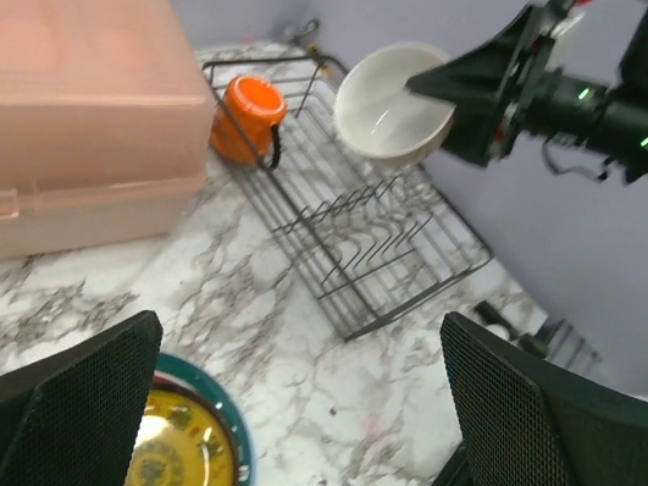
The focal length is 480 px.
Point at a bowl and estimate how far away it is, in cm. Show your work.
Position in the image: (394, 127)
Edges: (394, 45), (394, 166)
Span in pixels = 166 − 45 = 121 px
Actual span ≈ 11.4 cm
Distance from the camera = focal length × actual span ÷ span in pixels = 480 × 11.4 ÷ 121 = 45.2 cm
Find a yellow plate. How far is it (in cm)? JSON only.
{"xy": [183, 473], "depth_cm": 41.3}
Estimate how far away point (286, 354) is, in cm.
56.6
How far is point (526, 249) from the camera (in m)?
0.822
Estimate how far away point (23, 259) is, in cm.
49.1
